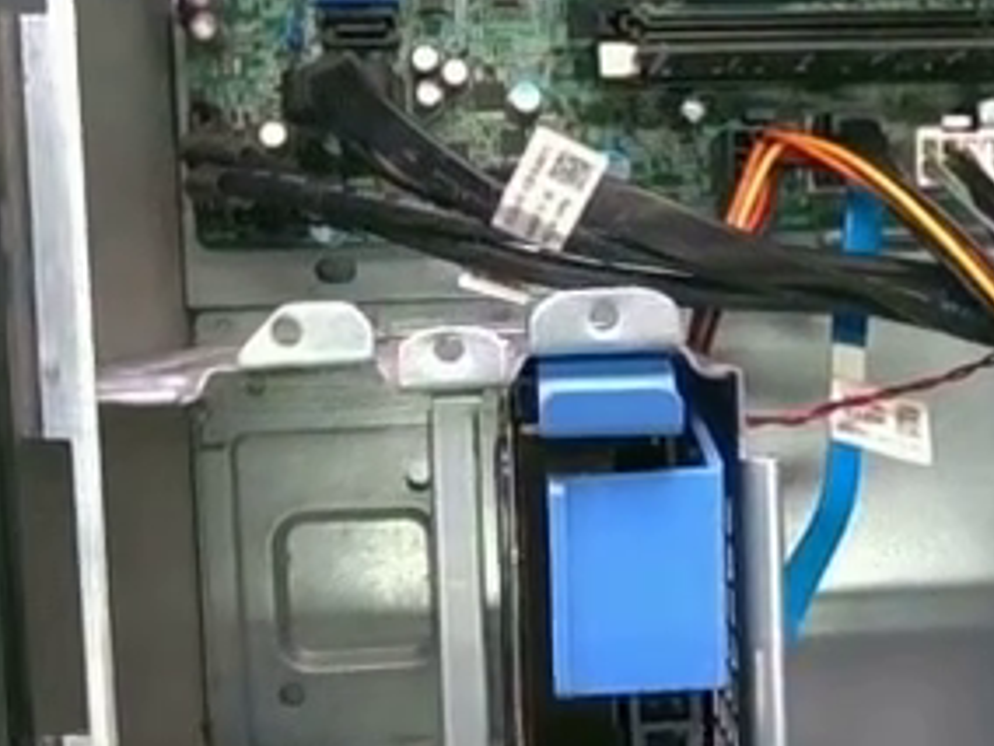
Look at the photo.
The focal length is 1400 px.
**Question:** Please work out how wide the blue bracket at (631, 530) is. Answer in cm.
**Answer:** About 2.2 cm

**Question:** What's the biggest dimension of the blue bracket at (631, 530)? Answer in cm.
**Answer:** About 4.0 cm

